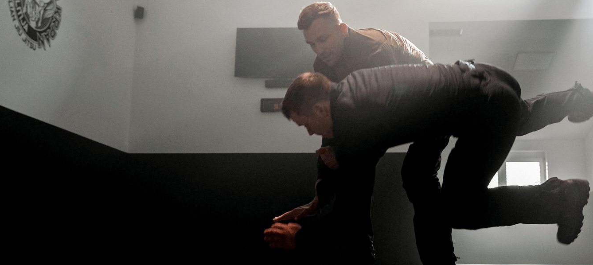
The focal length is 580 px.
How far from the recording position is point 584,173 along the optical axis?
346 inches

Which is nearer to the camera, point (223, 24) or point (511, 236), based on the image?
point (223, 24)

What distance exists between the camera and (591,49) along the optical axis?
6080mm

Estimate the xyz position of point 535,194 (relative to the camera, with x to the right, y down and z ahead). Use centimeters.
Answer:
(74, 19, 174)

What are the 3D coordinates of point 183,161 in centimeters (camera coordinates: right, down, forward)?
(-96, 25, 500)

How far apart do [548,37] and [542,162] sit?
14.2 feet

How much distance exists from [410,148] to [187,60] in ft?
11.4

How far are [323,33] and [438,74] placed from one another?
58 cm

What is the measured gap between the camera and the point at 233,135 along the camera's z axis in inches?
199

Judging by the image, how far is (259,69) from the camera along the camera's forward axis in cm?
503

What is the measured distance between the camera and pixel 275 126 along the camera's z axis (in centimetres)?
500

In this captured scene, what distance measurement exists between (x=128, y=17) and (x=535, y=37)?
3789 mm

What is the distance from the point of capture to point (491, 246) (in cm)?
750

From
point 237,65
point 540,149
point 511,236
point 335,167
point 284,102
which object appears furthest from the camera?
point 540,149

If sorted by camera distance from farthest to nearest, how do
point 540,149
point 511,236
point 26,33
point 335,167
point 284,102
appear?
1. point 540,149
2. point 511,236
3. point 26,33
4. point 335,167
5. point 284,102

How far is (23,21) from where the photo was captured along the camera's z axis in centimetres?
369

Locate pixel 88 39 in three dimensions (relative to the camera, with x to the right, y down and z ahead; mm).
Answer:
(-1592, -717, 4518)

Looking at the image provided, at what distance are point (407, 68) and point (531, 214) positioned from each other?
0.60 metres

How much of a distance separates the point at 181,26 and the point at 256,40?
716 millimetres

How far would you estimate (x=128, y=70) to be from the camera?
518 centimetres

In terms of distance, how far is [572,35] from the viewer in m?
5.55

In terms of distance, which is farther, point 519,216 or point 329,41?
point 329,41

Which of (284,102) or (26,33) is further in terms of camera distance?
(26,33)
